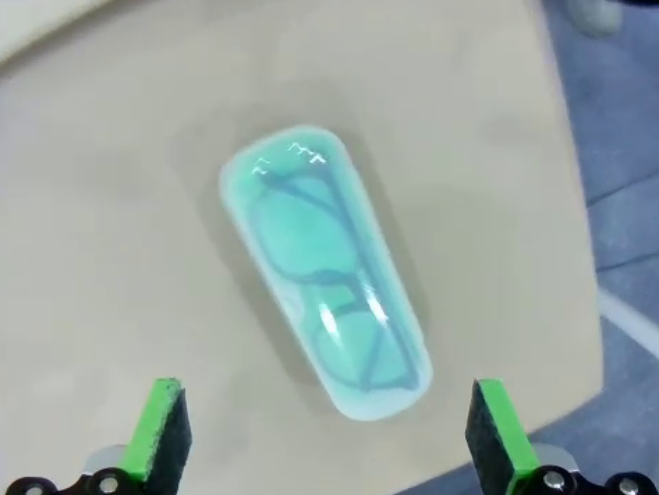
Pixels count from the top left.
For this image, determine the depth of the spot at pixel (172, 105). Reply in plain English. Close to 0.232 m.
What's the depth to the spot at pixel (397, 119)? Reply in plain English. 0.251 m from the camera.
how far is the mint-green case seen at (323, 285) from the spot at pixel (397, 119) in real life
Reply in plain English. ~0.092 m
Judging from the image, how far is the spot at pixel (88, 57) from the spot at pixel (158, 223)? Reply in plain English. The distance is about 0.093 m.
